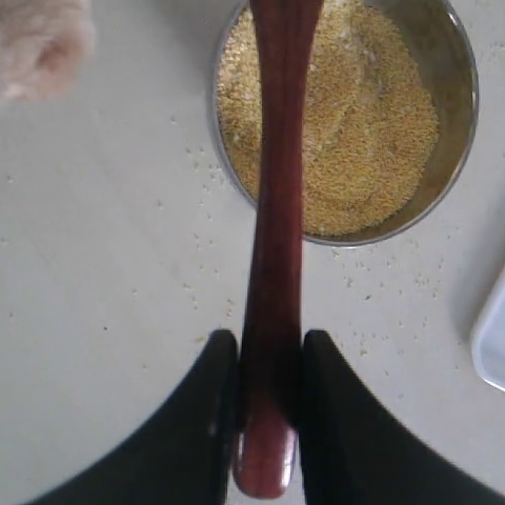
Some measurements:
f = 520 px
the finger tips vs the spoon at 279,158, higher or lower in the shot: Lower.
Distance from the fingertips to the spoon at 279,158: 5 centimetres.
